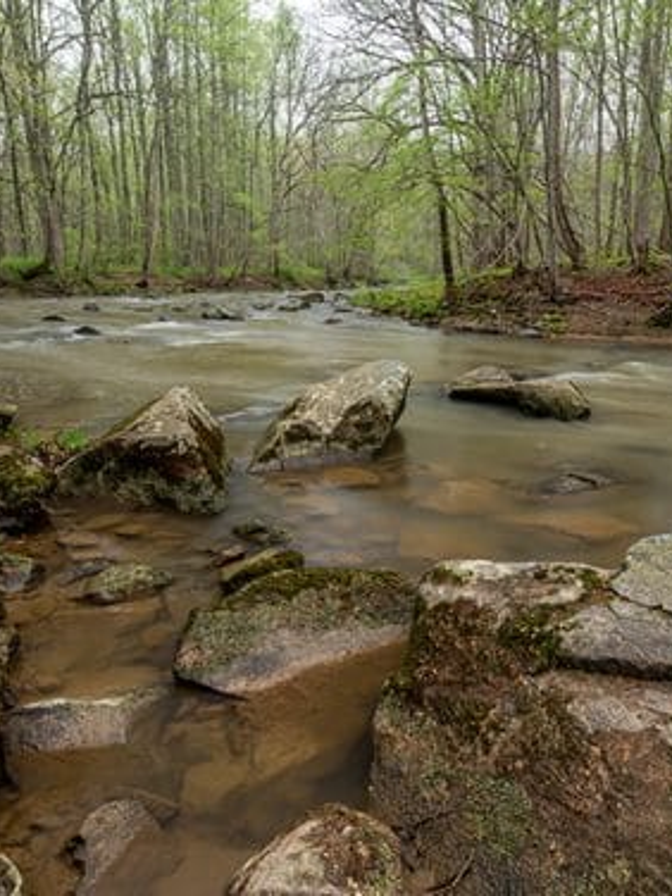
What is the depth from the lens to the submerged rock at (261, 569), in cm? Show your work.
Opposite edges: (218, 583), (300, 553)
True size across the line of sight ~ 43.2 cm
Size in the image = sqrt((300 - 218)**2 + (583 - 553)**2) = 87 px
Focal length ~ 690 px
Distance from the camera = focal length * true size / size in the image = 690 * 43.2 / 87 = 342.6 cm
